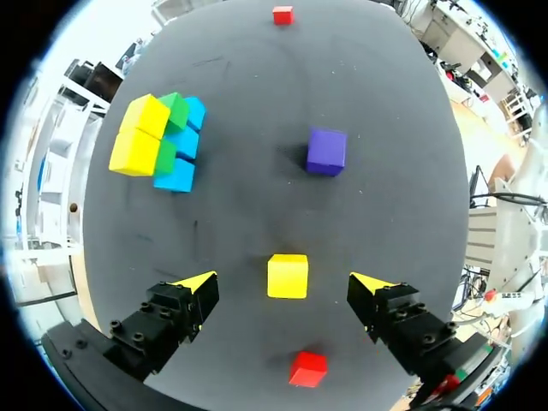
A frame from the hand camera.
### Which sits further from the lens, the table at (258, 215) or point (330, 144)? Tell me briefly.
Farther: the table at (258, 215)

### Find the real distance, not the image one, between the loose yellow cube at (287, 276) and point (187, 275). Tell me briefly.
Just about 11.6 cm.

### Depth reading at point (278, 144)? Tell me briefly.
Around 16.7 cm.

